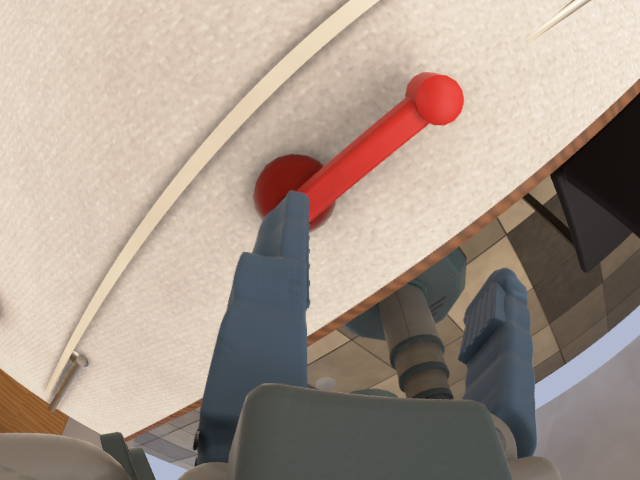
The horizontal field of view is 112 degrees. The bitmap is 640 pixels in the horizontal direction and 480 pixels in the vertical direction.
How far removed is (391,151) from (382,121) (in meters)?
0.02

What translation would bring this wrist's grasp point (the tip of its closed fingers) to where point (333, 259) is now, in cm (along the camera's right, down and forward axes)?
(1.9, 2.1, 9.1)

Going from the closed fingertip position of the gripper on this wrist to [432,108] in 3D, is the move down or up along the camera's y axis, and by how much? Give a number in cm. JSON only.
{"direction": "up", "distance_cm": 5.5}

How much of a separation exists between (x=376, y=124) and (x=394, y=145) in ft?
0.05

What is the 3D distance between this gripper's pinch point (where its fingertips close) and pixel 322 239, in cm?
8.3

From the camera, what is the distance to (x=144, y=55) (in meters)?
0.16

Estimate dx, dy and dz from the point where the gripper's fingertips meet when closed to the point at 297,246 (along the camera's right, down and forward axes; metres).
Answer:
(0.001, 0.009, -0.045)

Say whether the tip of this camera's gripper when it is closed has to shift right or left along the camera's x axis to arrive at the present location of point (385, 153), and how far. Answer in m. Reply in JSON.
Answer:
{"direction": "right", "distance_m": 0.041}

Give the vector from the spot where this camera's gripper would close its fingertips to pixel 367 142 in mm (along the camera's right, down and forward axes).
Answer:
(32, -41, 5)

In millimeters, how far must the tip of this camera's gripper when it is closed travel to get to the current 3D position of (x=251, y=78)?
94

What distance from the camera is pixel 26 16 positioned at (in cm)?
12.4

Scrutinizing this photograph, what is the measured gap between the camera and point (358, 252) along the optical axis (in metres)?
0.24

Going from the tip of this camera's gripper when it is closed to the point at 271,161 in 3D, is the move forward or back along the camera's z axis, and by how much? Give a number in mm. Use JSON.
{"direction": "forward", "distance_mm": 49}

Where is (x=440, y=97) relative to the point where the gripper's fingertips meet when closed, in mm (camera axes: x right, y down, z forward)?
(65, -60, -14)

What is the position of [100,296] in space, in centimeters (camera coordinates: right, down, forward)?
(-20.1, 5.2, 25.0)

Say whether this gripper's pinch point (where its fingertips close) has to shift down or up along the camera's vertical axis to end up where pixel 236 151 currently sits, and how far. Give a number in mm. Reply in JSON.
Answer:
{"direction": "up", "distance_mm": 49}

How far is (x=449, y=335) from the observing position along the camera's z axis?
4.952 feet

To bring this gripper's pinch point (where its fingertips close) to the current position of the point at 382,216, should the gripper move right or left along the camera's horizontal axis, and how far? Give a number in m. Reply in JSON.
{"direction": "right", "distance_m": 0.052}

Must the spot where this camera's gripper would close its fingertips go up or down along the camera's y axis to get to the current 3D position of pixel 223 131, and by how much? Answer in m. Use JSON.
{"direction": "up", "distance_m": 0.058}

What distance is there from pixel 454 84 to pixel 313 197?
0.09 m
